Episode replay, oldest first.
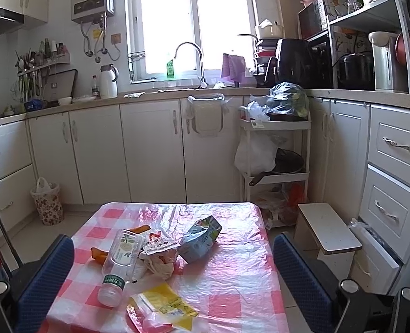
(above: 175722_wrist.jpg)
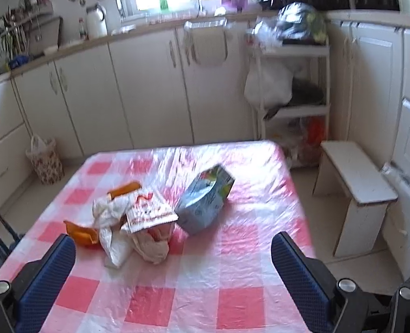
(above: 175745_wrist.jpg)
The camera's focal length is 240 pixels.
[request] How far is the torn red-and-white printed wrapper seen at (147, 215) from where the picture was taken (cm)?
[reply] About 35 centimeters.
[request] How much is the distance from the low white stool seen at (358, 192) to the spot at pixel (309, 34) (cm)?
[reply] About 66 centimeters.
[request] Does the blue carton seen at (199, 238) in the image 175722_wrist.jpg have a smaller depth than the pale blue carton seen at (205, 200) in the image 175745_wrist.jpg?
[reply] No.
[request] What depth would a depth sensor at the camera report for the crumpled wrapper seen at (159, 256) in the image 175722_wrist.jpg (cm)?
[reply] About 46 centimeters.
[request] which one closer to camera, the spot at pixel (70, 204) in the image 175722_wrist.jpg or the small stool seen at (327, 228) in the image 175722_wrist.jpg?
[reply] The small stool seen at (327, 228) in the image 175722_wrist.jpg.
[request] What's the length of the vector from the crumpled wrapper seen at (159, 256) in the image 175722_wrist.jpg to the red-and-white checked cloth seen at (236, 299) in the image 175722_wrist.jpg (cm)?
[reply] About 18 centimeters.
